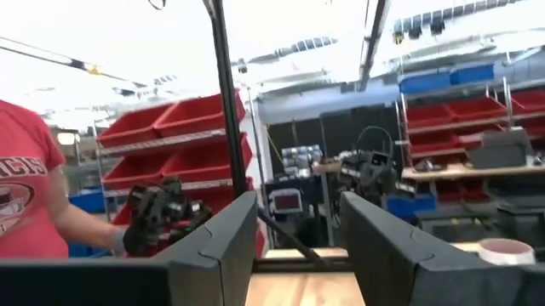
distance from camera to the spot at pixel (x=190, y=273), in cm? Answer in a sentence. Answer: Seen from the camera, the spot at pixel (x=190, y=273) lies at a depth of 4 cm.
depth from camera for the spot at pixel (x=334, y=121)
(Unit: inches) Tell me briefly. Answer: The spot at pixel (x=334, y=121) sits 179 in from the camera.
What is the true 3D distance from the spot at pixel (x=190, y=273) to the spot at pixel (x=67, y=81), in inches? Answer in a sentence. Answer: The segment joining the spot at pixel (x=190, y=273) and the spot at pixel (x=67, y=81) has a length of 158 in.
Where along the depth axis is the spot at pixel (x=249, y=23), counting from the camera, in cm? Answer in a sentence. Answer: Measured from the camera, the spot at pixel (x=249, y=23) is 330 cm away.
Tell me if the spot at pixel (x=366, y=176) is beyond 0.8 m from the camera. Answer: no
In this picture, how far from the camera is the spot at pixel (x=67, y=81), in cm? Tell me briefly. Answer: The spot at pixel (x=67, y=81) sits 316 cm from the camera.
